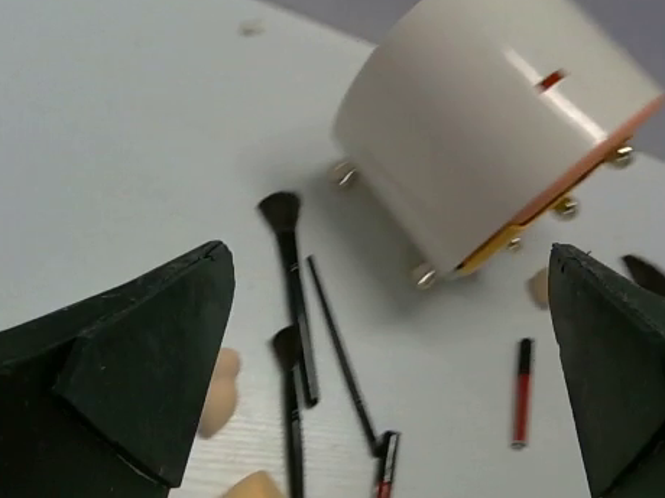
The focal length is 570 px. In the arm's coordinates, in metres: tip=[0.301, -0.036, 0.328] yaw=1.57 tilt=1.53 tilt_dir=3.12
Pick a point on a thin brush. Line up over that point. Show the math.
Thin brush: pixel (279, 208)
Spot straight below the gripper: (181, 467)
Offset right in the picture ≈ 0.034 m
Offset up in the picture ≈ 0.217 m
Picture right, in the arm's axes = (cos(yaw), sin(yaw)) = (cos(1.57), sin(1.57)) = (0.001, 1.000)
Picture up, in the arm's axes = (-sin(yaw), cos(yaw)) = (-1.000, 0.001)
Move = offset right × picture right + offset up × picture up = 0.034 × (0.001, 1.000) + 0.217 × (-1.000, 0.001) = (-0.217, 0.034) m
Goal = tip + move = (0.301, -0.036) + (-0.217, 0.034) = (0.084, -0.002) m
Distance to move = √((-0.217)² + 0.034²) = 0.220 m
Lined up before the move (within 0.02 m)? 0.220 ≥ 0.02, so no
